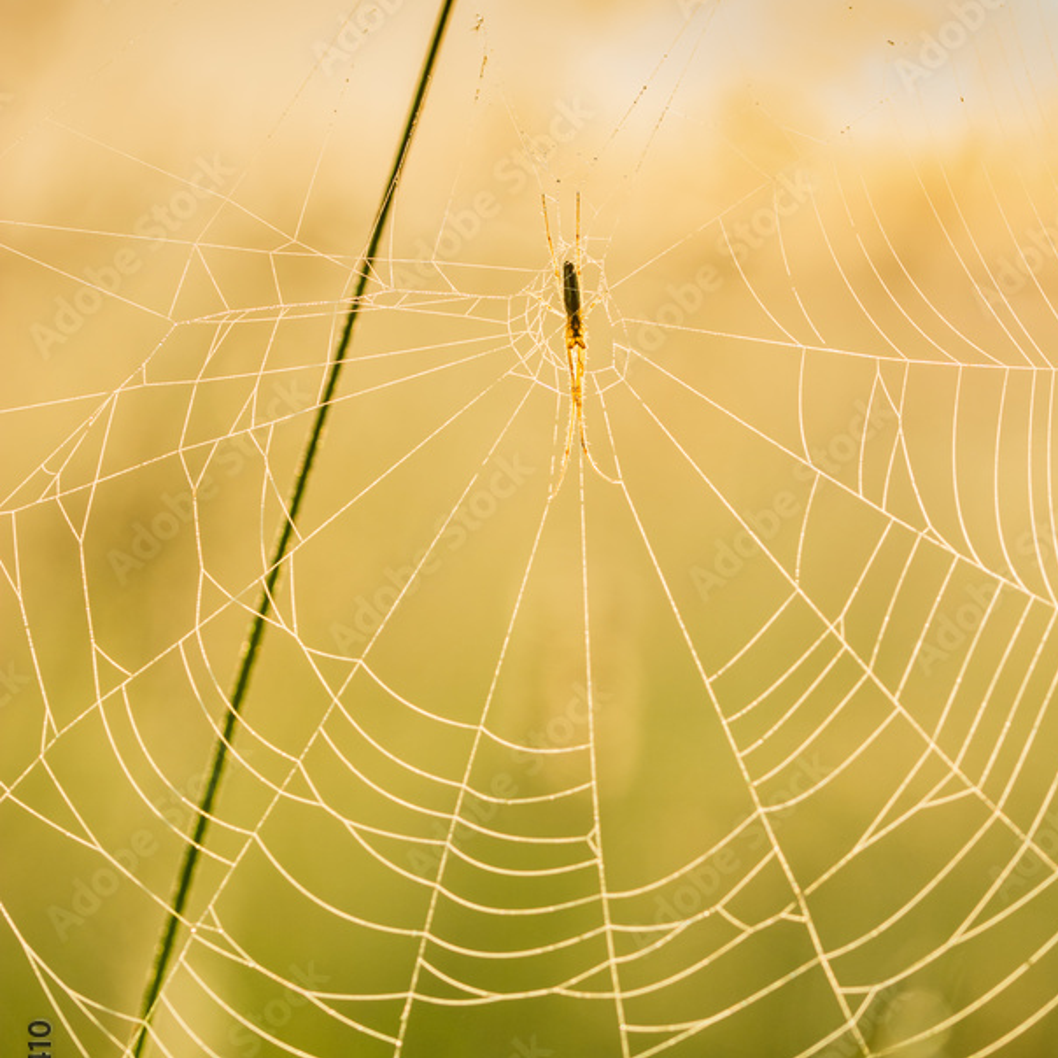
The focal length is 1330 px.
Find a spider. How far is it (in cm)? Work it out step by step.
Position in the image: (571, 349)
Edges: (557, 493), (578, 191)
Size in pixels = √((578 - 557)² + (493 - 191)²) = 303 px
Actual size ≈ 2.5 cm
Depth = focal length × actual size / size in pixels = 1330 × 2.5 / 303 = 11.0 cm
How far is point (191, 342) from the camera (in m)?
0.116
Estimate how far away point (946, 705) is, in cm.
12.5
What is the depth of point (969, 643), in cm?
13.0
